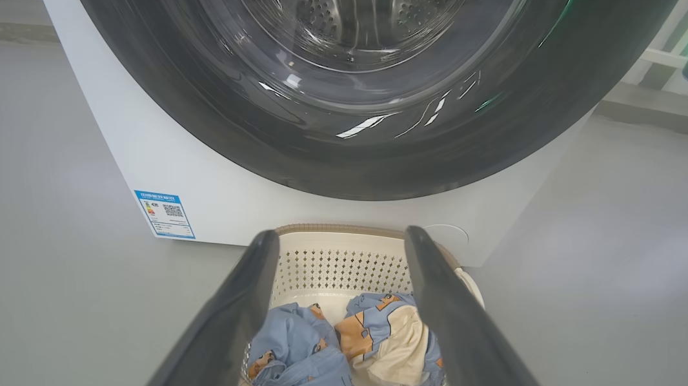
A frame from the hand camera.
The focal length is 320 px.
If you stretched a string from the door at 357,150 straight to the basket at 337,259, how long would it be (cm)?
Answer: 20.3 centimeters
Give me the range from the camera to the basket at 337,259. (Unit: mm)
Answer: 489 millimeters
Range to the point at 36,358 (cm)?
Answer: 41.8 centimeters
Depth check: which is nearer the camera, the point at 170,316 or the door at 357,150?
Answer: The door at 357,150
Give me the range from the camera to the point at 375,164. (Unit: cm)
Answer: 35.8 centimeters
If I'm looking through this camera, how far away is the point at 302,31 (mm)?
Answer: 335 millimeters
